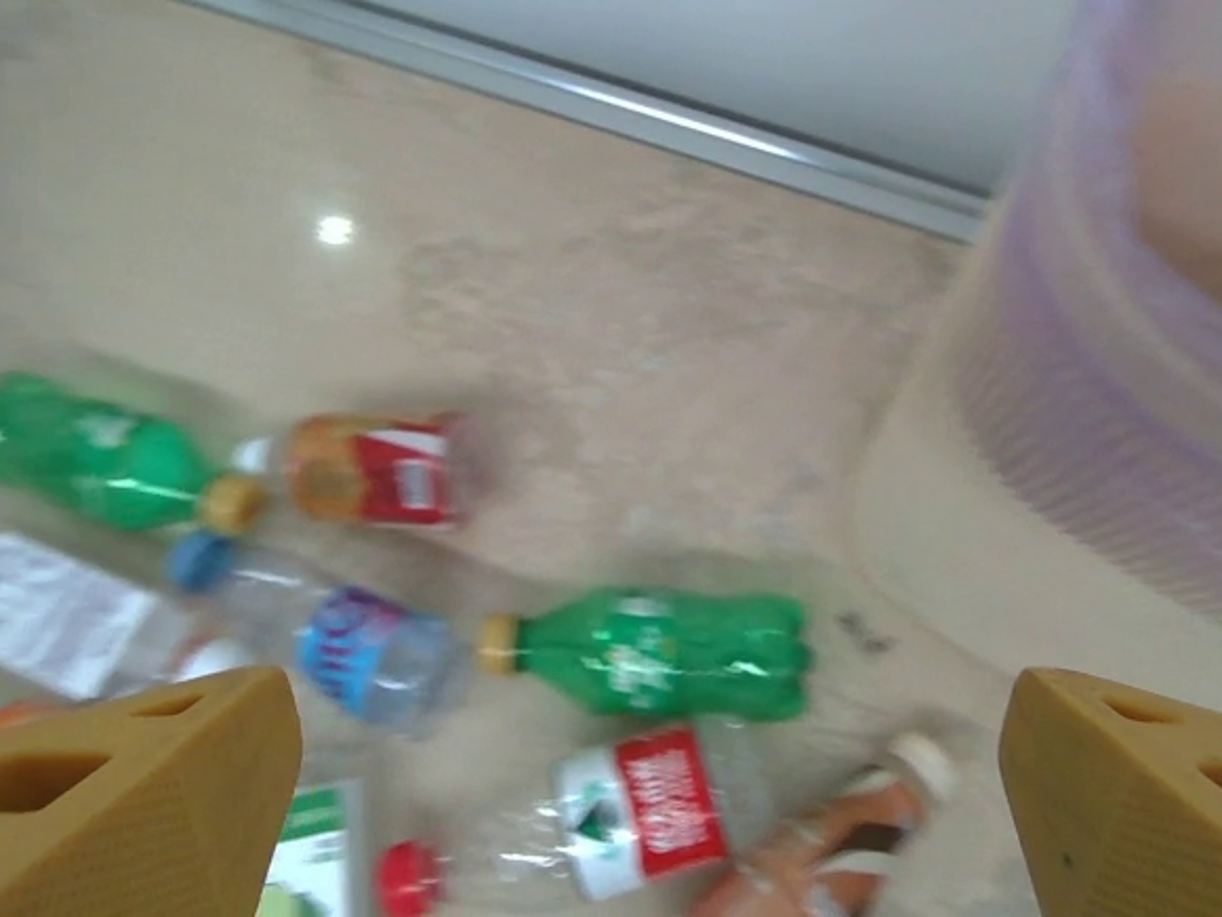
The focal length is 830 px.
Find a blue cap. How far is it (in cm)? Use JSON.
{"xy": [200, 558], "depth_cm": 41.9}
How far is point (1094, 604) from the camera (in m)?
0.291
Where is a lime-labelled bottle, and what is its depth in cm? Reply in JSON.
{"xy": [659, 653], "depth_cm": 38.0}
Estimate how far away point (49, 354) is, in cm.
49.9
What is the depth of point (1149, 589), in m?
0.255
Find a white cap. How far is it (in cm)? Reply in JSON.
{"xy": [253, 455], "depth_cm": 44.5}
